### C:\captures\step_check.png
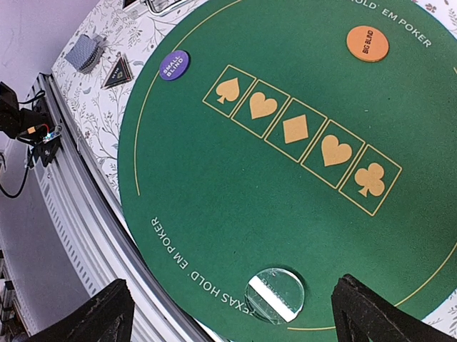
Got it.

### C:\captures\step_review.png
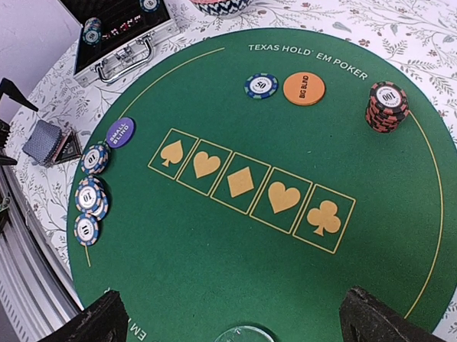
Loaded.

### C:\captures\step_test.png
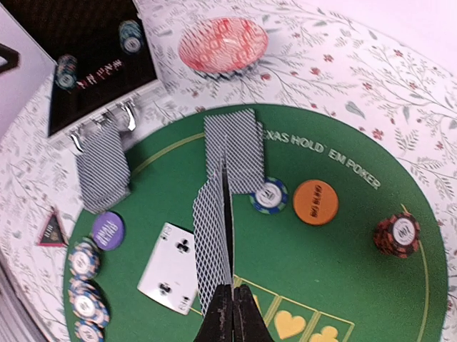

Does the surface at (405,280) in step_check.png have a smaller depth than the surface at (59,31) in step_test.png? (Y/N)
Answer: Y
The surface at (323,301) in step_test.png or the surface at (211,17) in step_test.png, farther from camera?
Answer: the surface at (211,17) in step_test.png
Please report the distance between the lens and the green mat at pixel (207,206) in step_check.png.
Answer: roughly 26.0 centimetres
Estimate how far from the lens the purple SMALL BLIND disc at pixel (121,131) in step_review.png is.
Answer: roughly 32.9 centimetres
